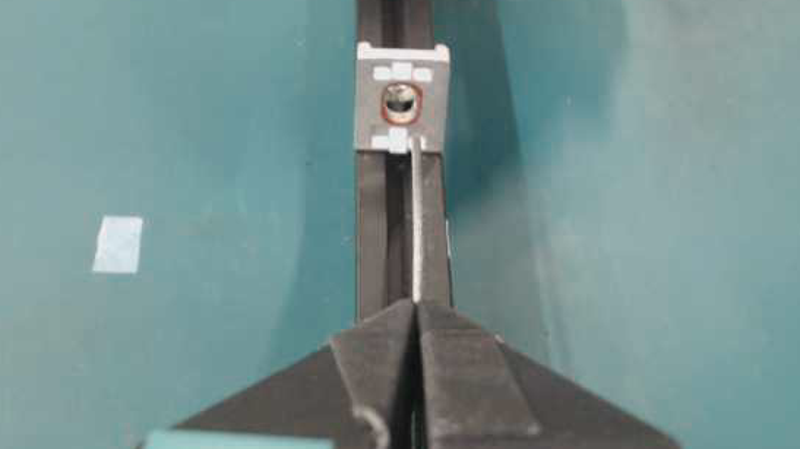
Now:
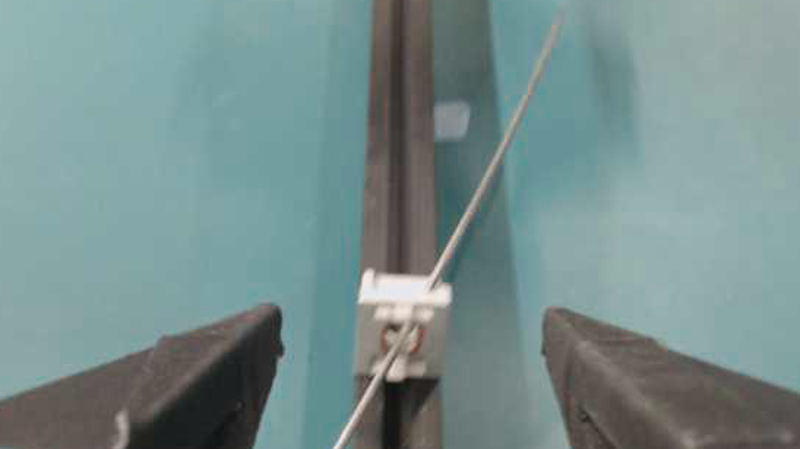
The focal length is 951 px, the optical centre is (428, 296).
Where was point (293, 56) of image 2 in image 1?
out of view
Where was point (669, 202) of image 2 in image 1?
[664, 15]
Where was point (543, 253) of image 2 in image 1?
[538, 65]
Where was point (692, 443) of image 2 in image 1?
on the gripper
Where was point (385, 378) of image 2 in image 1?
[386, 152]
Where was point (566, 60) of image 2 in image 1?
out of view
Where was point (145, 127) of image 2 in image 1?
out of view
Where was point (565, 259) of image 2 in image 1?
[561, 70]
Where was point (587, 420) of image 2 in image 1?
on the gripper
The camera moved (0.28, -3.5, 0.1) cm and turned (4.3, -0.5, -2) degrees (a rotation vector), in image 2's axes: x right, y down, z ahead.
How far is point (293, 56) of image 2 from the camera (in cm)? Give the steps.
Match in image 1: out of view, so can't triangulate
Depth ≈ 34.8 cm
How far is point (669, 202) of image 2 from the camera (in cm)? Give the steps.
Match in image 1: (664, 15)
Lens distortion: small
Corrected for the turn = (664, 15) rotated by (-4.3, 0.5, 2) degrees = (677, 99)
Shift in y = 99 − 202 = -103 px
Pixels from centre = 99 − 296 = -197 px
Depth = (focal length × move down − pixels from centre × move ahead) ÷ shift = (951 × (-3.5) − (-197) × 0.1) ÷ (-103) = (-3328.5 − (-19.7)) ÷ (-103) = -3308.8 ÷ (-103) = 32.1 cm
